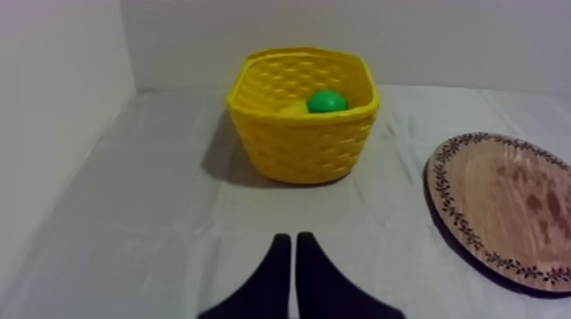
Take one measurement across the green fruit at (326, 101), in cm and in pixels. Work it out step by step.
Actual span ~ 5.9 cm
Opposite edges: (307, 101), (346, 101)
Span in the image = 346 - 307 = 39 px
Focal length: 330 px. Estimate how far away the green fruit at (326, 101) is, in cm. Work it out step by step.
Depth = focal length * actual span / span in the image = 330 * 5.9 / 39 = 49.9 cm
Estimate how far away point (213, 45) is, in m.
0.62
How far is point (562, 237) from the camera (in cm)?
30.8
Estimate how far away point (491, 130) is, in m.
0.51
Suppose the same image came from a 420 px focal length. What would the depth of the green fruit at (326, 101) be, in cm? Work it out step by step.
Depth = focal length * actual span / span in the image = 420 * 5.9 / 39 = 63.5 cm
